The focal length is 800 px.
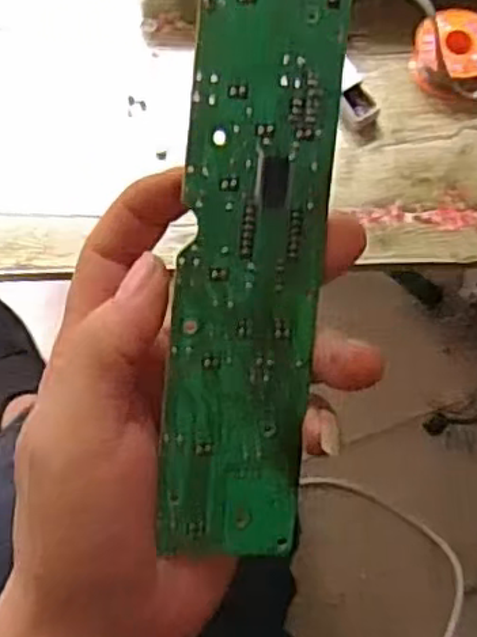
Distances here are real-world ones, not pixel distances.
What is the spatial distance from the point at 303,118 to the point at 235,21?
36mm

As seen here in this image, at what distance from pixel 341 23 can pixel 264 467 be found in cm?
14.2

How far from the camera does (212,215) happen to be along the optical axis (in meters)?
0.243

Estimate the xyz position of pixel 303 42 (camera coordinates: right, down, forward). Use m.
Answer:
(0.020, -0.084, 0.239)

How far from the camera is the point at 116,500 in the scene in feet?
0.791

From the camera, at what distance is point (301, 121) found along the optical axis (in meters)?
0.243

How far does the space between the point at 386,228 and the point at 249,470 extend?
0.297m

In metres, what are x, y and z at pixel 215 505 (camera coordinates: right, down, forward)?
(-0.007, 0.060, 0.263)

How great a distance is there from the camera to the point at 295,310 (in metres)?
0.255

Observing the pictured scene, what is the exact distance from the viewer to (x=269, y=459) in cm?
26.3

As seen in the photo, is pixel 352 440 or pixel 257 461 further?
pixel 352 440

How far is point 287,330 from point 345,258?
3.0cm

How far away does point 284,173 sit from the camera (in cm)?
24.5

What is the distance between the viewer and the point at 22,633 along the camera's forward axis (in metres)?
0.255

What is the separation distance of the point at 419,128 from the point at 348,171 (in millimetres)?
60

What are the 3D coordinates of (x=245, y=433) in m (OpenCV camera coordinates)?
(0.002, 0.037, 0.260)

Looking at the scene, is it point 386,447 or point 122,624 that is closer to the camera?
point 122,624

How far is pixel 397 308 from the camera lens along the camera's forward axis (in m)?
0.993

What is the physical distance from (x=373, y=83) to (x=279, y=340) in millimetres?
332

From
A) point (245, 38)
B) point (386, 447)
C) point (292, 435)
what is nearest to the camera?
point (245, 38)

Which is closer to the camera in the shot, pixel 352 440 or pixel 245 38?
pixel 245 38

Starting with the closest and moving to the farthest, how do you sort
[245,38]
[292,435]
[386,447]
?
[245,38] → [292,435] → [386,447]

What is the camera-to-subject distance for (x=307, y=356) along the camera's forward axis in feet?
0.847
